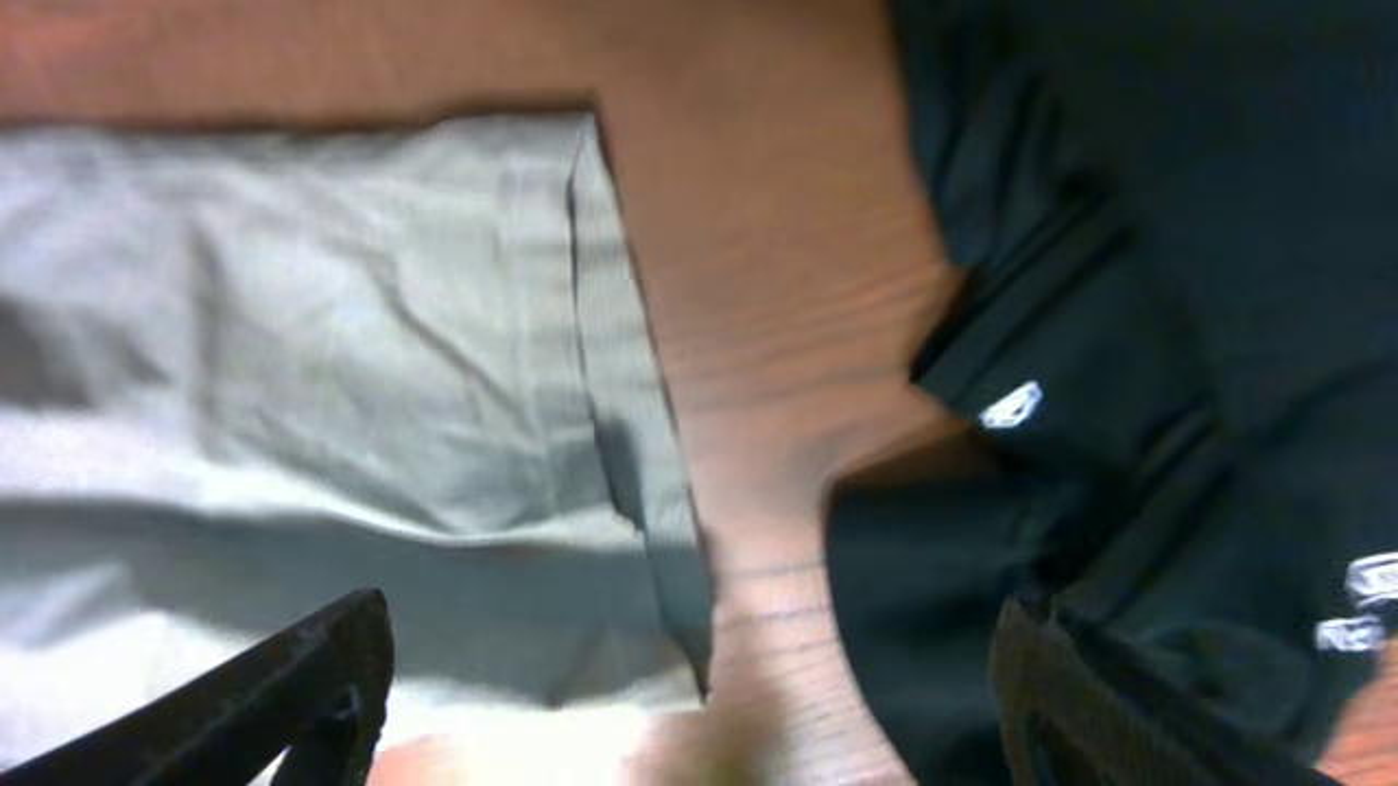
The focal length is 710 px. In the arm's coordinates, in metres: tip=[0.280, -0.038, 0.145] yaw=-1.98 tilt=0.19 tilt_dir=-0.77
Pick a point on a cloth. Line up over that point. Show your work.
Cloth: at (333, 394)
Spot straight below the gripper: (664, 377)
Gap right in the image: about -0.114 m
Gap up in the image: about -0.005 m
Image right, in the arm's axes = (cos(yaw), sin(yaw)) = (cos(-1.98), sin(-1.98)) = (-0.398, -0.917)
Image up, in the arm's axes = (-sin(yaw), cos(yaw)) = (0.917, -0.398)
Move = gap right * image right + gap up * image up = -0.114 * (-0.398, -0.917) + (-0.005) * (0.917, -0.398) = (0.041, 0.107) m
New position = tip + move = (0.280, -0.038) + (0.041, 0.107) = (0.321, 0.069) m
Distance to move = sqrt(0.041^2 + 0.107^2) = 0.115 m
Lined up already (within 0.02 m)? 0.115 >= 0.02, so no
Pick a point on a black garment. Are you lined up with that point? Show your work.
Black garment: at (1158, 140)
Spot straight below the gripper: (664, 377)
Gap right in the image: about 0.126 m
Gap up in the image: about 0.076 m
Image right, in the arm's axes = (cos(yaw), sin(yaw)) = (cos(-1.98), sin(-1.98)) = (-0.398, -0.917)
Image up, in the arm's axes = (-sin(yaw), cos(yaw)) = (0.917, -0.398)
Move = gap right * image right + gap up * image up = 0.126 * (-0.398, -0.917) + 0.076 * (0.917, -0.398) = (0.020, -0.146) m
New position = tip + move = (0.280, -0.038) + (0.020, -0.146) = (0.300, -0.184) m
Distance to move = sqrt(0.020^2 + (-0.146)^2) = 0.147 m
Lined up (within 0.02 m)? 0.147 >= 0.02, so no
